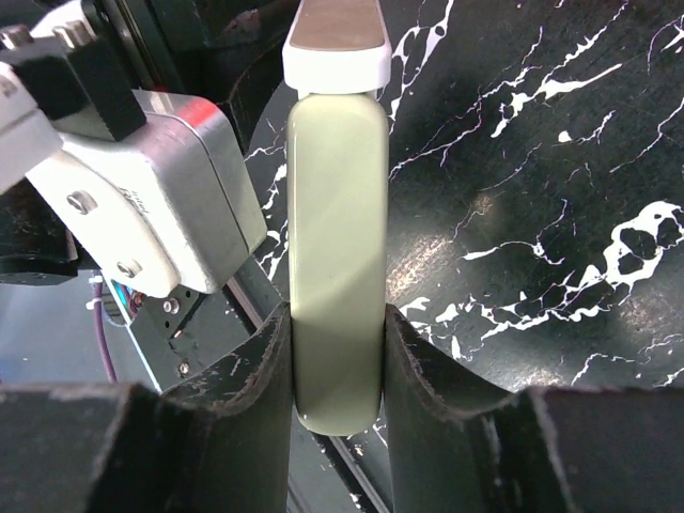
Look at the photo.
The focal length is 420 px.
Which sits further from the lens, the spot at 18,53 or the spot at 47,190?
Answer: the spot at 47,190
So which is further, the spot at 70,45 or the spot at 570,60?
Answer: the spot at 570,60
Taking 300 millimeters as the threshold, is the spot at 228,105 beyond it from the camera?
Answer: nope
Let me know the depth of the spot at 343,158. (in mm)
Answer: approx. 114 millimeters
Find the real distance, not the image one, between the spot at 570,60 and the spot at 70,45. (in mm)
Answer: approx. 222 millimeters
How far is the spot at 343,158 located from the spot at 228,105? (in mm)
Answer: approx. 50 millimeters
